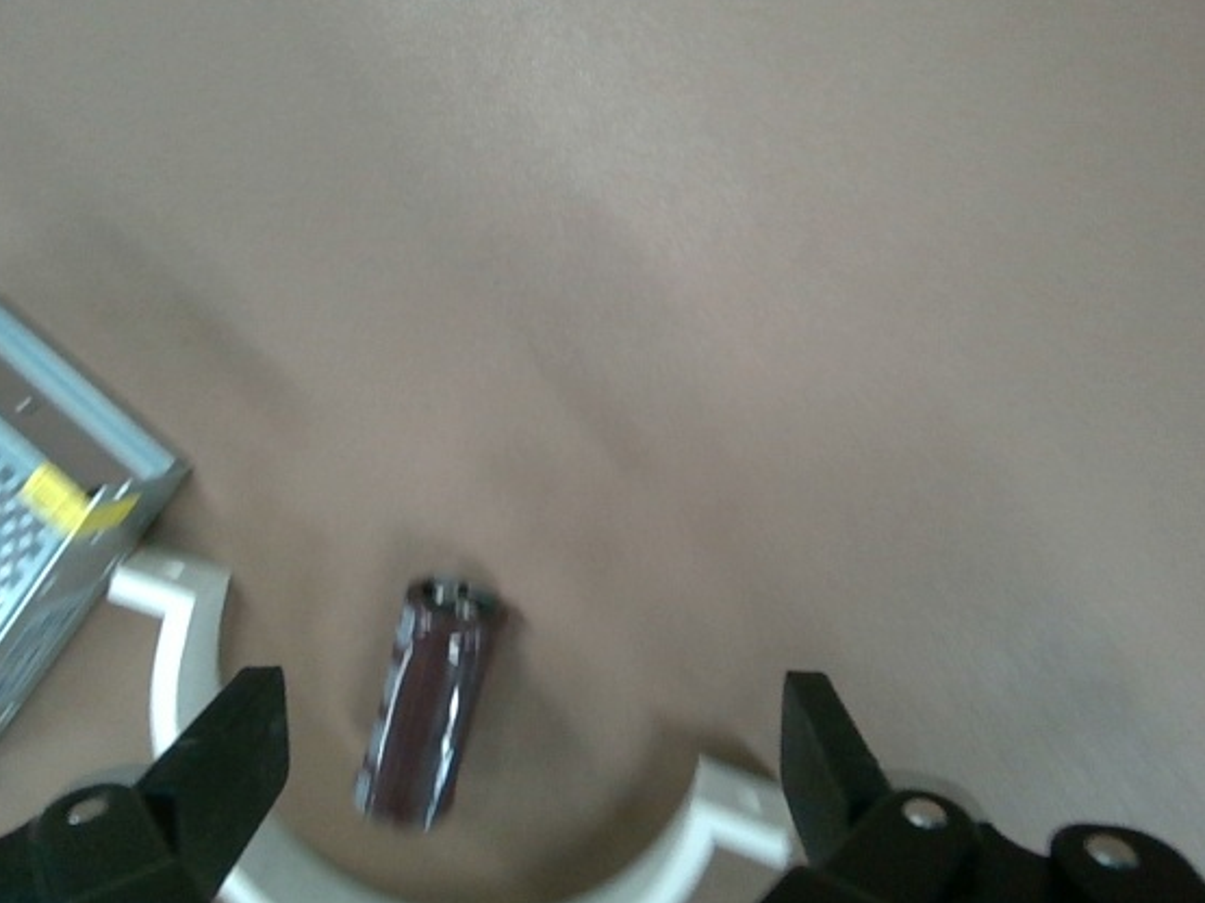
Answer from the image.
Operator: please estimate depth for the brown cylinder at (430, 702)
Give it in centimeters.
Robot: roughly 22.8cm
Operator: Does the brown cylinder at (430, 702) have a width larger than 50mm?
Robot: no
